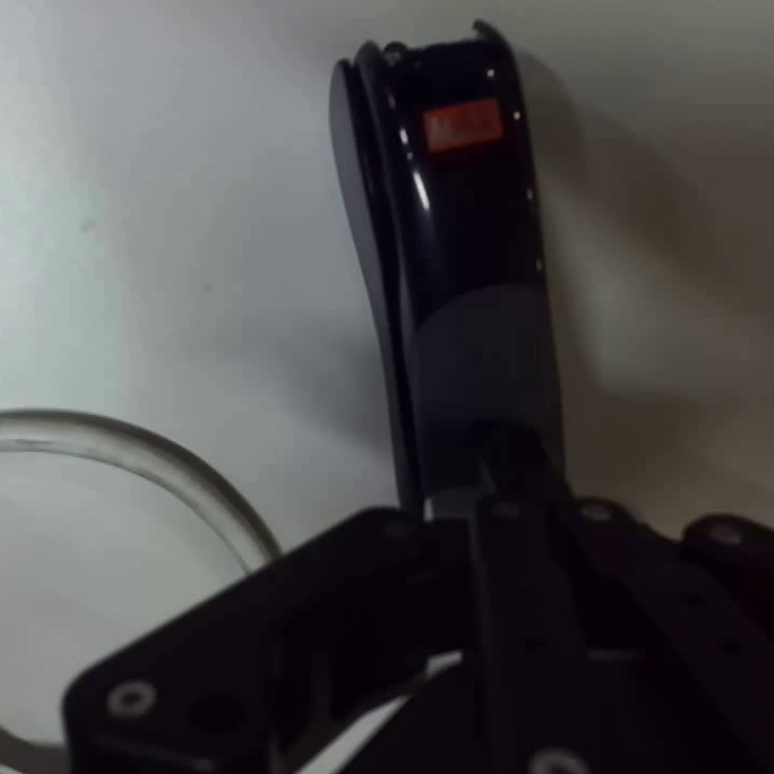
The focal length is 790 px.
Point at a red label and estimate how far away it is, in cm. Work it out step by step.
Pixel: (464, 127)
Endpoints: (425, 132), (501, 117)
Size in the image = sqrt((501 - 425)**2 + (132 - 117)**2) = 77 px
Actual size ~ 1.6 cm
Distance from the camera = focal length * actual size / size in the image = 790 * 1.6 / 77 = 16.4 cm
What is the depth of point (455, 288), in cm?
16.1
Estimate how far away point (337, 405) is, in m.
0.209
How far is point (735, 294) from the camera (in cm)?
22.1
